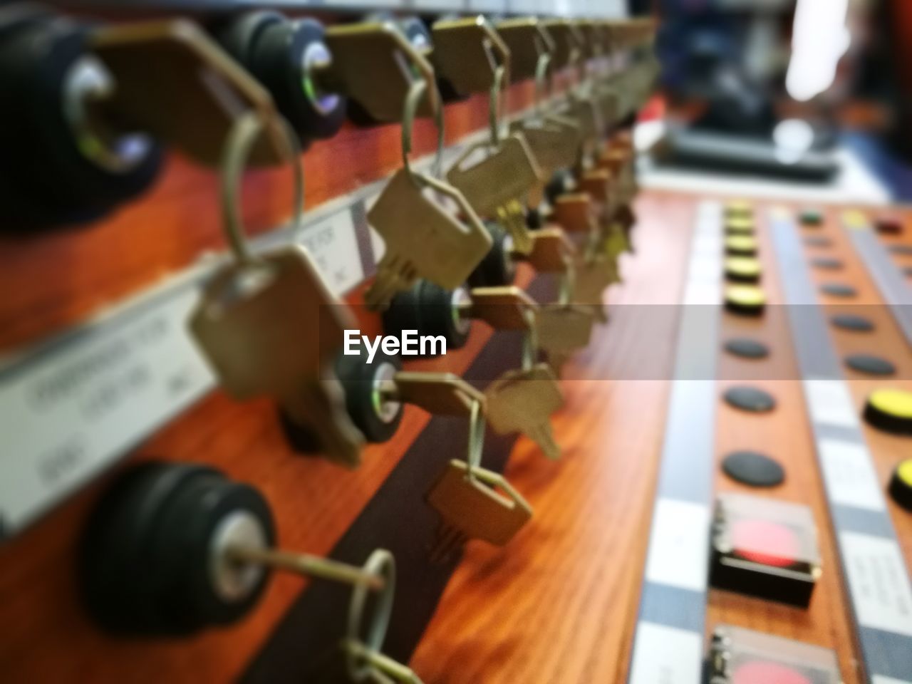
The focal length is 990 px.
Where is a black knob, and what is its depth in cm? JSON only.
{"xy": [172, 550], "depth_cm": 17.1}
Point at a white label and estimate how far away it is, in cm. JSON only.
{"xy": [678, 544], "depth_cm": 32.2}
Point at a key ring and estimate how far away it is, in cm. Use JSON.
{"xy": [237, 167], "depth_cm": 15.5}
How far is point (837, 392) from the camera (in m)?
0.416
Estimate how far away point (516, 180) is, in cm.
25.6
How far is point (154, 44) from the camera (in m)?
0.150
